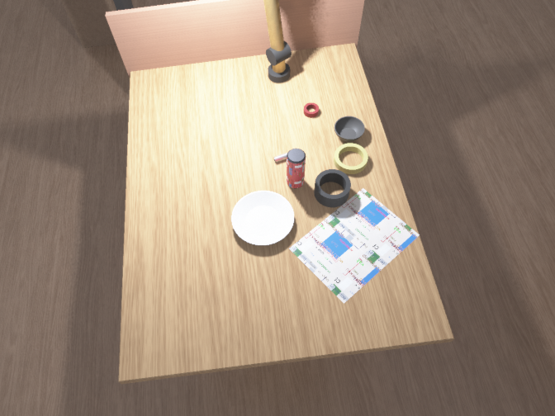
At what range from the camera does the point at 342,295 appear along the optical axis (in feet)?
3.963

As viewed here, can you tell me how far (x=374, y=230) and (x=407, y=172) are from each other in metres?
1.324

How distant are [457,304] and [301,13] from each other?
1.456 meters

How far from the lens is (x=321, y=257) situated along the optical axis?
126.4 cm

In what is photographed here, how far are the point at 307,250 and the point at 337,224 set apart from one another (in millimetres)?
120

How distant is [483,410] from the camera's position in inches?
75.73

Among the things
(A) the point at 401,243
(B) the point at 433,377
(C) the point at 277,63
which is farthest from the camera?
(B) the point at 433,377

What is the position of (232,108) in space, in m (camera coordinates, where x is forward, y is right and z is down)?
(1.548, -0.153, -0.337)

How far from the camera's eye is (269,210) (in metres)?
1.338

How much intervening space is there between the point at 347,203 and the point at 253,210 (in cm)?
27.3

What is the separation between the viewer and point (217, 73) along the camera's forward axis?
1636 mm

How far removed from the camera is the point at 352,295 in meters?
1.208

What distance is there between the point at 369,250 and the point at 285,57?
70.3 cm

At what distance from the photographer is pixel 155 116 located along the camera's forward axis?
5.042ft

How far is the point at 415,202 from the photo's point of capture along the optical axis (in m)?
2.432

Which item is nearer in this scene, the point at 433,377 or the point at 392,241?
the point at 392,241

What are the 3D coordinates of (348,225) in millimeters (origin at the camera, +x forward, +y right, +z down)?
(1312, 202, 50)

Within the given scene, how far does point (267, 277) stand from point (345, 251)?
0.749 ft

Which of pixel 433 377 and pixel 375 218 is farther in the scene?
pixel 433 377

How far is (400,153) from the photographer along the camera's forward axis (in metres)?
2.594

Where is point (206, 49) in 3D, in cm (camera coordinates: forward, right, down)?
(162.1, -25.4, -56.3)

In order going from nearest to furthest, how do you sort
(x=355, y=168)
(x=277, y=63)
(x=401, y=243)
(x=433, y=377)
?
(x=401, y=243)
(x=355, y=168)
(x=277, y=63)
(x=433, y=377)

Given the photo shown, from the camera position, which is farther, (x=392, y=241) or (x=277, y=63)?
(x=277, y=63)
